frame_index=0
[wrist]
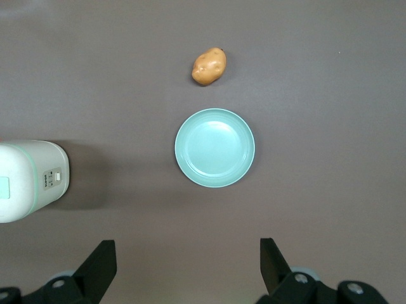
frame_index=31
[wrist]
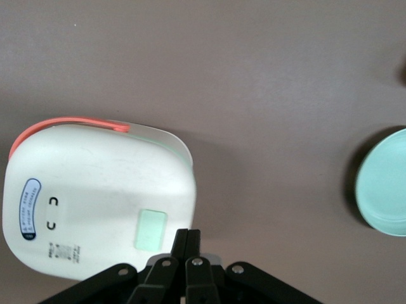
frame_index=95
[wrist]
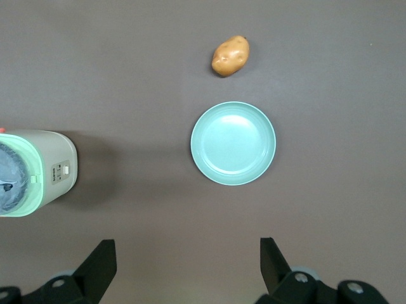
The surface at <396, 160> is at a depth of 59 cm.
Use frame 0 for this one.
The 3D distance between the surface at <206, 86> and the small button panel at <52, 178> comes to 43 cm.
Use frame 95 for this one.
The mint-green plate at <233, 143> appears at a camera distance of 59 cm.
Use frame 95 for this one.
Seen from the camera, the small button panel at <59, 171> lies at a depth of 52 cm.
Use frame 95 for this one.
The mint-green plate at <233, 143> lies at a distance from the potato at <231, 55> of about 20 cm.
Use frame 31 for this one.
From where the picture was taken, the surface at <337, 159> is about 43 cm away.
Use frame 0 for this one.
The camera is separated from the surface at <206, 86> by 62 cm.
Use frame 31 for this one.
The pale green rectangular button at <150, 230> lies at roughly 24 cm from the camera.
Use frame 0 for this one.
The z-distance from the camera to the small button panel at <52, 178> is 56 cm.
